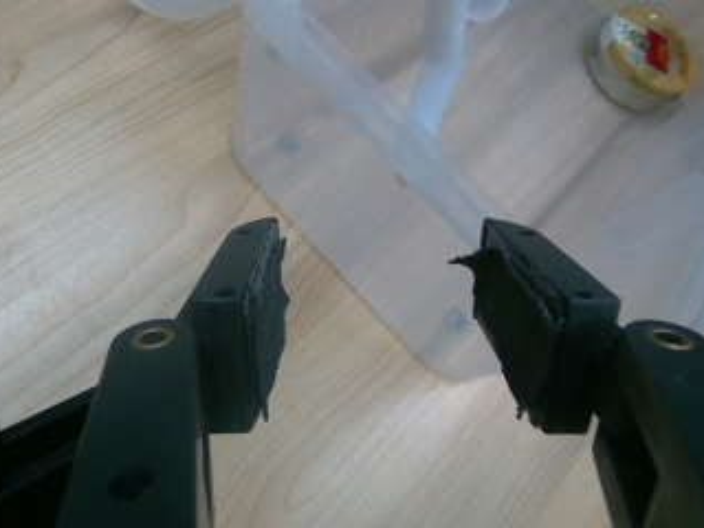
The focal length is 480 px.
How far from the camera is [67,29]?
228 millimetres

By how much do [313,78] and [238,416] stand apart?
0.333 ft

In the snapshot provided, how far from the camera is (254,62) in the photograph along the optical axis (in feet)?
0.572

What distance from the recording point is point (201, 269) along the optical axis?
0.207 m

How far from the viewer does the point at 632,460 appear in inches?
2.73

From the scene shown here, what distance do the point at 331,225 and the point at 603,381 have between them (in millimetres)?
144

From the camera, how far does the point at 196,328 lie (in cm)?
7.7

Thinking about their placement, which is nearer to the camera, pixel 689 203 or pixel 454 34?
pixel 454 34

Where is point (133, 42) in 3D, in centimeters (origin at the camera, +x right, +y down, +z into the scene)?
(-11.0, -11.1, 23.6)

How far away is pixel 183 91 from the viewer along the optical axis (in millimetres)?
235

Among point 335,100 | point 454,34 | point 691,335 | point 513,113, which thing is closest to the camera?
point 691,335

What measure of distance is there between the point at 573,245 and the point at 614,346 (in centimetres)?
21.5

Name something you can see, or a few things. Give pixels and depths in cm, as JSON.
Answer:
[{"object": "box", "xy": [452, 199], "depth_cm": 13.4}, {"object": "tin", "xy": [641, 56], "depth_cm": 31.3}]

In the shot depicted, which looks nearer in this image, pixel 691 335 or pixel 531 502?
pixel 691 335

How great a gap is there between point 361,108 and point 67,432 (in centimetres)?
10.7

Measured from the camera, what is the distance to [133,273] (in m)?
0.198

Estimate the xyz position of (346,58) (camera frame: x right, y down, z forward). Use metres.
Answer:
(-0.002, -0.058, 0.134)

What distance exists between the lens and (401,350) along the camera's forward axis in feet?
0.727
